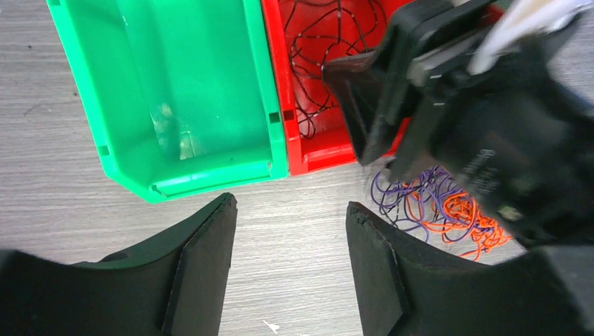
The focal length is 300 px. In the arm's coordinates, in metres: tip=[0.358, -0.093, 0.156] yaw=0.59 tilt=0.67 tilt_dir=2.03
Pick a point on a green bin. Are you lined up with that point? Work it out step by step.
Green bin: at (174, 92)
Going straight down, the gripper lands at: (280, 168)
Offset right in the picture ≈ -0.088 m
Offset up in the picture ≈ 0.060 m
Picture right, in the arm's axes = (cos(yaw), sin(yaw)) = (cos(0.59), sin(0.59)) = (0.831, 0.556)
Picture up, in the arm's axes = (-sin(yaw), cos(yaw)) = (-0.556, 0.831)
Move = offset right × picture right + offset up × picture up = -0.088 × (0.831, 0.556) + 0.060 × (-0.556, 0.831) = (-0.106, 0.001) m
Goal = tip + move = (0.358, -0.093) + (-0.106, 0.001) = (0.252, -0.092) m
Length of the move = √((-0.106)² + 0.001²) = 0.106 m
Lined up (within 0.02 m)? 0.106 ≥ 0.02, so no
